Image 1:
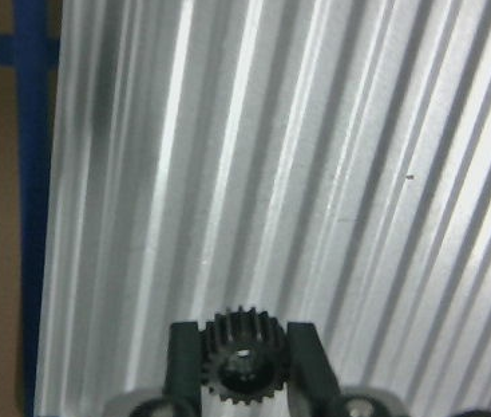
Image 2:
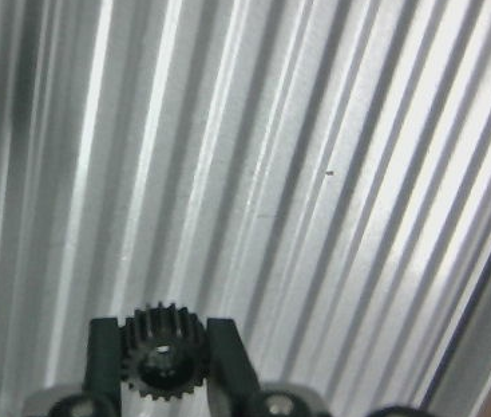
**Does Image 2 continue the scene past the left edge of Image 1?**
No.

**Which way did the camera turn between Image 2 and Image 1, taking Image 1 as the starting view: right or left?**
Right.

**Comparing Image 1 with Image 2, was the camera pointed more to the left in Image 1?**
Yes.

